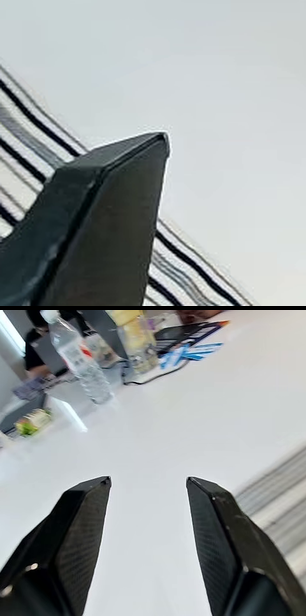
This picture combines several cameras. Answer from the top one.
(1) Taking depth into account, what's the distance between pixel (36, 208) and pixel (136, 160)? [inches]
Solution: 0.8 in
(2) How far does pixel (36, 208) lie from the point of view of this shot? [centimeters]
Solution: 7.4 cm
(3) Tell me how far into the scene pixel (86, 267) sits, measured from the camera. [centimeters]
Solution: 6.9 cm
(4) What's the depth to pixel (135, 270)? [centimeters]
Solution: 9.0 cm
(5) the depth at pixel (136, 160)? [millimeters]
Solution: 87 mm
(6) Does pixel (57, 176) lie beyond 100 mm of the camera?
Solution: No
